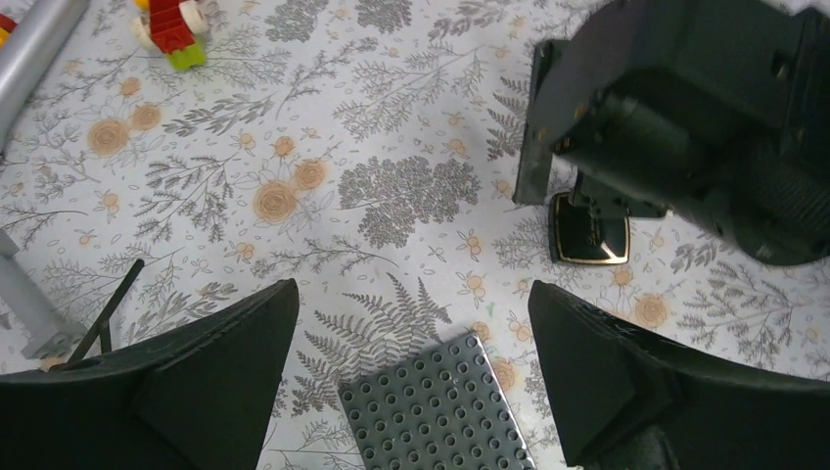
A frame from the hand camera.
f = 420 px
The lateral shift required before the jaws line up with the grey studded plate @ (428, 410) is eleven millimetres right.
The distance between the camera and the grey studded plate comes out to three hundred forty-five millimetres.
